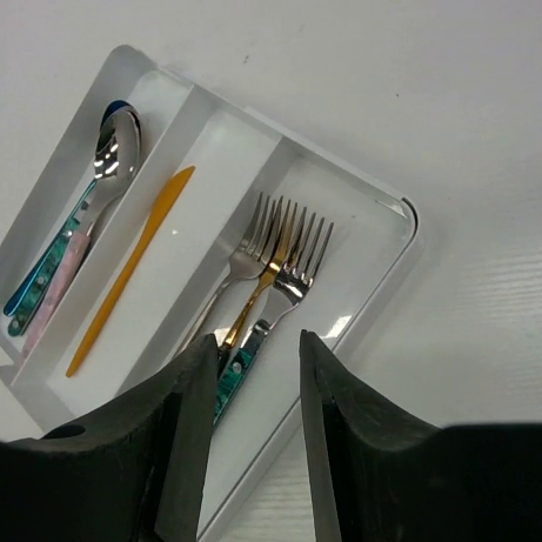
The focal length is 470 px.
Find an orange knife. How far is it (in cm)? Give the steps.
Position in the image: (131, 268)
Edges: (66, 373), (184, 168)
Size in pixels = √((184 - 66)² + (373 - 168)²) = 237 px
Real size ≈ 18.2 cm
Distance = focal length × real size / size in pixels = 470 × 18.2 / 237 = 36.1 cm
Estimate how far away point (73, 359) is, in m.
0.358
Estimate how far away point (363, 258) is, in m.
0.288
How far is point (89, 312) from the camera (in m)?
0.362
